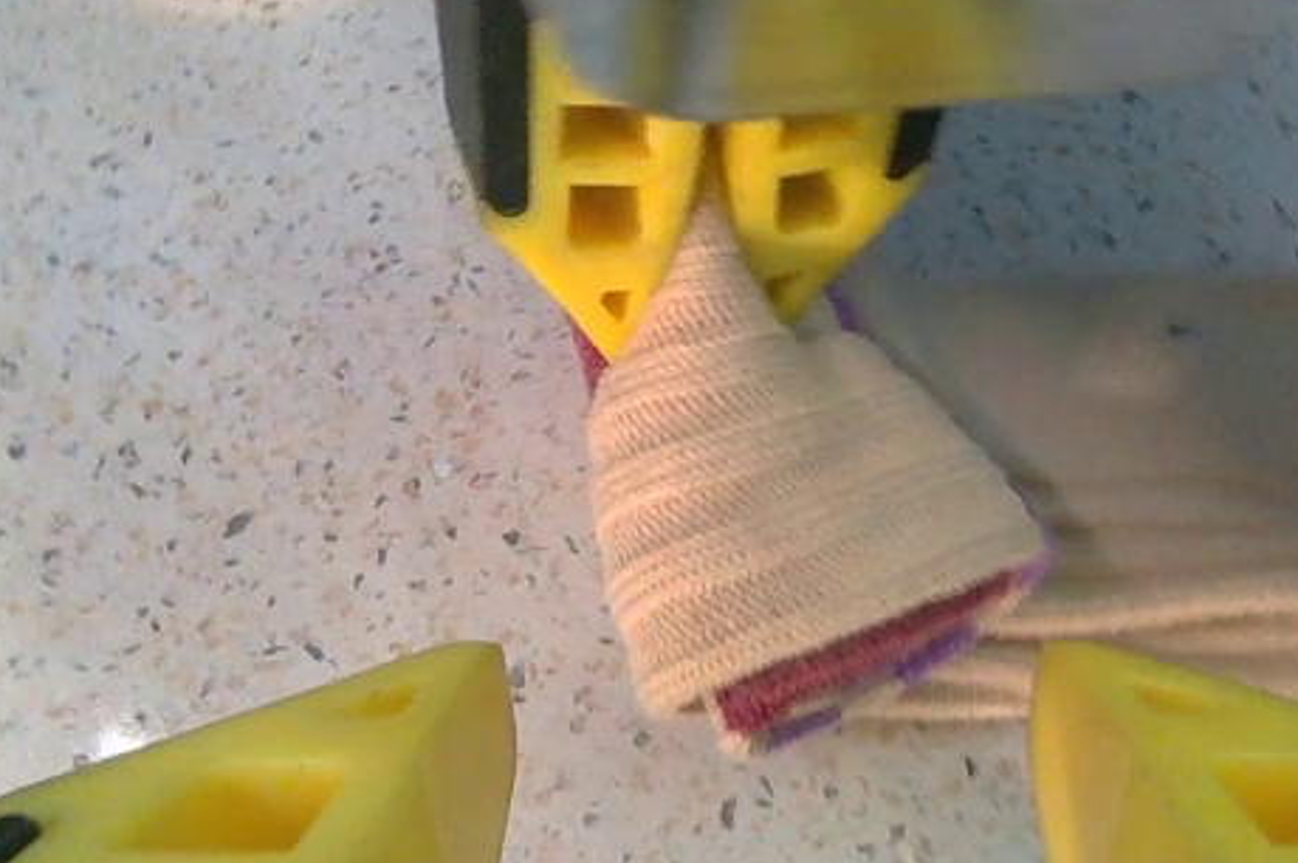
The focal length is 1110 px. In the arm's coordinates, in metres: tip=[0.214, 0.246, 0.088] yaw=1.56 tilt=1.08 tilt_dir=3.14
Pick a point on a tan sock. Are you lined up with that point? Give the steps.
Tan sock: pixel (1175, 421)
Where the gripper would land, going straight down: (781, 854)
Offset right in the image ≈ 0.069 m
Offset up in the image ≈ 0.066 m
Image right, in the arm's axes = (cos(yaw), sin(yaw)) = (cos(1.56), sin(1.56)) = (0.011, 1.000)
Image up, in the arm's axes = (-sin(yaw), cos(yaw)) = (-1.000, 0.011)
Move = offset right × image right + offset up × image up = 0.069 × (0.011, 1.000) + 0.066 × (-1.000, 0.011) = (-0.065, 0.070) m
Goal = tip + move = (0.214, 0.246) + (-0.065, 0.070) = (0.149, 0.316) m
Length of the move = √((-0.065)² + 0.070²) = 0.096 m
Lined up (within 0.02 m)? 0.096 ≥ 0.02, so no
